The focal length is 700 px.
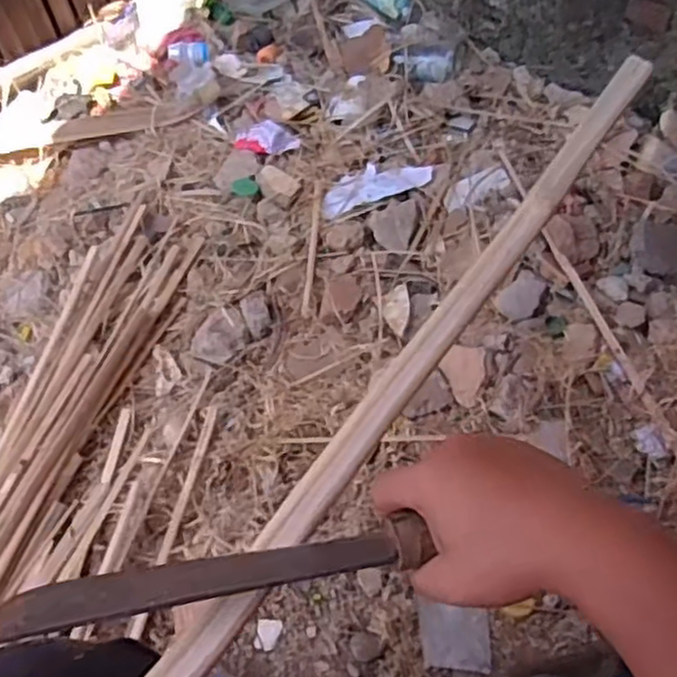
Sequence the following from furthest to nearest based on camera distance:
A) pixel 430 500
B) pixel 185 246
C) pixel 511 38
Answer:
1. pixel 511 38
2. pixel 185 246
3. pixel 430 500

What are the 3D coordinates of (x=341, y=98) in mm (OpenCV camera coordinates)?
(7, -425, 1237)

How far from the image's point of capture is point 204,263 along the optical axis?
3.493ft

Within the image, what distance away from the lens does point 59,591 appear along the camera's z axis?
37.7cm

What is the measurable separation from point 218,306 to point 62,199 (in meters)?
0.372

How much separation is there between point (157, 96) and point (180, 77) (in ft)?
0.180

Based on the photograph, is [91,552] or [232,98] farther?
[232,98]

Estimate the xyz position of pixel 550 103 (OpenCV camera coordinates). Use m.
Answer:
(0.373, -0.412, 1.210)

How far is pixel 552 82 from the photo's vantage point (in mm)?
1226

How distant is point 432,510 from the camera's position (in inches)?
15.42

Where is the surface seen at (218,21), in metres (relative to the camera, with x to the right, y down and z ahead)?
(-0.235, -0.627, 1.387)

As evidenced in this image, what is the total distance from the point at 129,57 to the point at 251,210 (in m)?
0.492

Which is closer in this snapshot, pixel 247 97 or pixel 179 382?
pixel 179 382

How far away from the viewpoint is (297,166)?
116.3 cm

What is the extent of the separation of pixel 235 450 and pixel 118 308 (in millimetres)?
300

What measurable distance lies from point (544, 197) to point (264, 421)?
49.9 cm

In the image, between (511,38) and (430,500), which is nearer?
(430,500)

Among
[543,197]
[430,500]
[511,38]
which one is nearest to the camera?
[430,500]

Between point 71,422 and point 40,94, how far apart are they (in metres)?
0.730

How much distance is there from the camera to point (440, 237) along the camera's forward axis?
106.2 centimetres

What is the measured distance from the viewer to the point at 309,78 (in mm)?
1279

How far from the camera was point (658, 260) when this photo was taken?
3.118ft

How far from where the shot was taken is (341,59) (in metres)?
1.308
